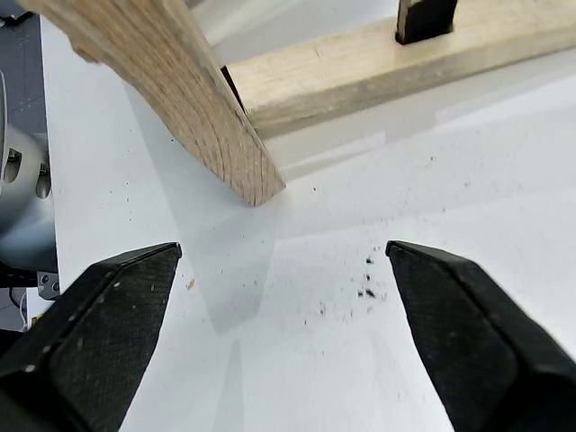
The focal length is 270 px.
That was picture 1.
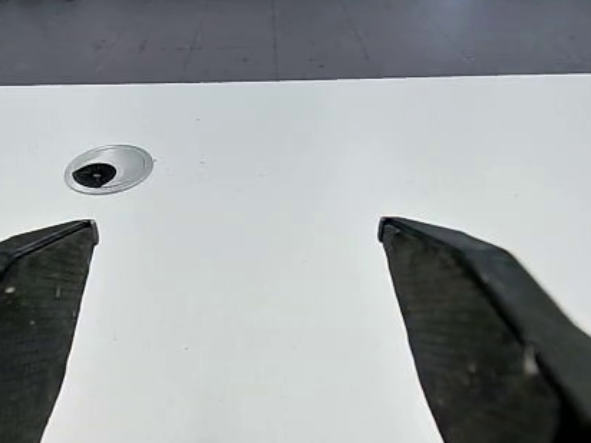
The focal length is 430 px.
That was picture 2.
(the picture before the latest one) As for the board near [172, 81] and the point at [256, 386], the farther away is the point at [256, 386].
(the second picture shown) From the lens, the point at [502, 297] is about 0.065 meters away.
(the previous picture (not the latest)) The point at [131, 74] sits 0.080 meters from the camera.
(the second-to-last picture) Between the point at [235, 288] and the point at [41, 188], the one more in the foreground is the point at [235, 288].
